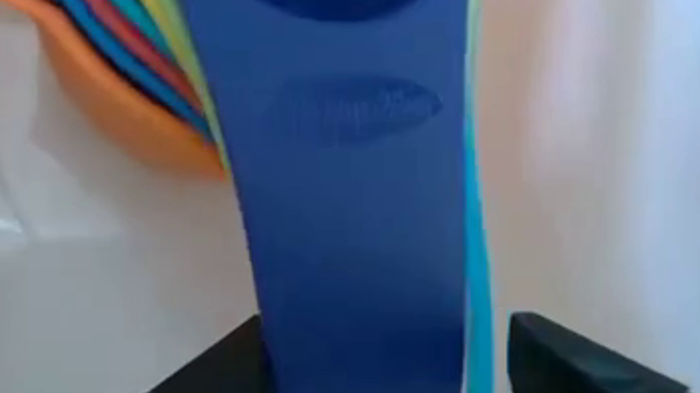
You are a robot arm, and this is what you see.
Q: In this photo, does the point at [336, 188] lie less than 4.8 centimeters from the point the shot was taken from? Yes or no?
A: No
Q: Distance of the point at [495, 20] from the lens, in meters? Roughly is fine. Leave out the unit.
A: 0.21
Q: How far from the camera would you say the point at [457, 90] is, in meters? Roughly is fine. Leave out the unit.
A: 0.09
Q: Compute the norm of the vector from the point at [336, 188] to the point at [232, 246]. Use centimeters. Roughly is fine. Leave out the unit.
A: 8
